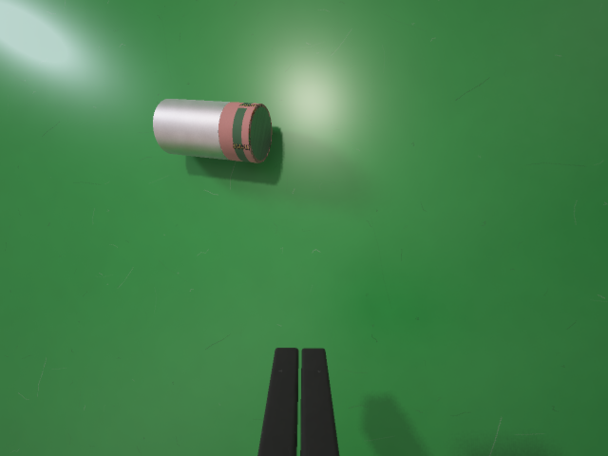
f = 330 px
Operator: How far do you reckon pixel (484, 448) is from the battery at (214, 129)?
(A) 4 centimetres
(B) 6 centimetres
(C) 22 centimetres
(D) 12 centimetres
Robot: C
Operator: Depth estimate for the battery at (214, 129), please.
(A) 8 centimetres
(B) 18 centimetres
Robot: B
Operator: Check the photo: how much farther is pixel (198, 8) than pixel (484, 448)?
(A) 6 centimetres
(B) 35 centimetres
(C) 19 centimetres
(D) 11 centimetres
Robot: A
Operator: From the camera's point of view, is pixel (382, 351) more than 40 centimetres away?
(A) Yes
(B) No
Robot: B
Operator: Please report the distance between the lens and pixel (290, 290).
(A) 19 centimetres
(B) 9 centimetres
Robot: A
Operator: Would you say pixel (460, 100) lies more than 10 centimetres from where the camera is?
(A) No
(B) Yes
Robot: B
